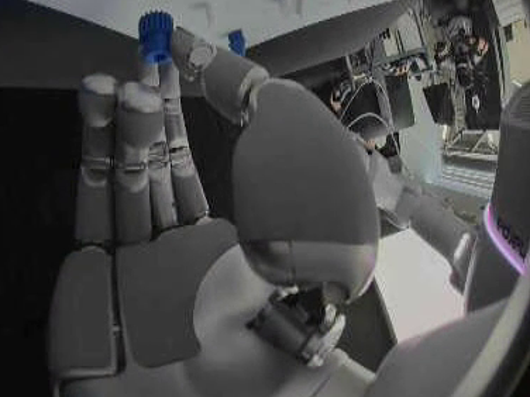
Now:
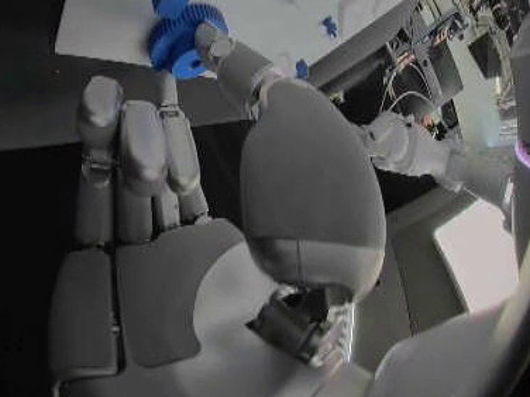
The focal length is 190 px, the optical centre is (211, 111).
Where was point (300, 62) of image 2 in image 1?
[236, 32]
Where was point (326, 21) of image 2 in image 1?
out of view
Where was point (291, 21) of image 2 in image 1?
out of view
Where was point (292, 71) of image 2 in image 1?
[225, 43]
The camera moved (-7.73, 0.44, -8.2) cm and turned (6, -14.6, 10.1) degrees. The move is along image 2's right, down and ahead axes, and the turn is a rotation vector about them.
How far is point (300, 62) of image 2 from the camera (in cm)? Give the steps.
Match in image 1: (236, 32)
Lens distortion: too large to triangulate
Depth ≈ 29.4 cm
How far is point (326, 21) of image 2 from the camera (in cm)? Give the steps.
Match in image 1: out of view, so can't triangulate
Depth ≈ 19.6 cm
